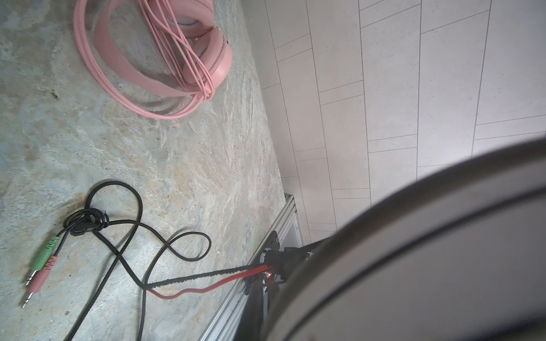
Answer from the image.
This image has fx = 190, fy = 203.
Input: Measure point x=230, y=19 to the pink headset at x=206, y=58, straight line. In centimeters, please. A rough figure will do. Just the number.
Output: 29
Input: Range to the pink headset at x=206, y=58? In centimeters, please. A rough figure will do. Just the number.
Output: 32
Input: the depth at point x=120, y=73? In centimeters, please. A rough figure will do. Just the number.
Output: 27
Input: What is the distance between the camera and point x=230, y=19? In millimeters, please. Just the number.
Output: 513
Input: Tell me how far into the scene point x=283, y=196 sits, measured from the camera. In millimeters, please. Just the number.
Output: 752
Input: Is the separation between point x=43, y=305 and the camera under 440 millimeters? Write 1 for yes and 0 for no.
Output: 1
